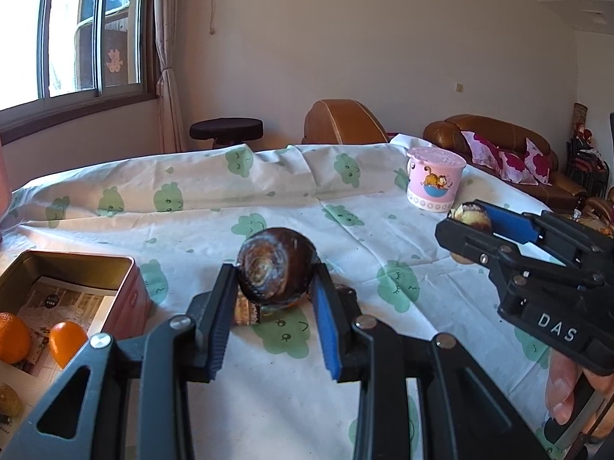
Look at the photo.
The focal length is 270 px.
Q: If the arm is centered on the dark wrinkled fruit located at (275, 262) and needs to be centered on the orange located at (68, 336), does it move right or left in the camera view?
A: Left
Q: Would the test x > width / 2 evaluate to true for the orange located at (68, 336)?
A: No
